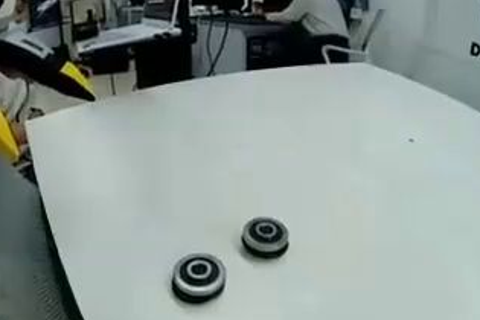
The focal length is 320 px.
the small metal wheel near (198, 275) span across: 4.1 cm
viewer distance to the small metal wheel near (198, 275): 25.1 cm
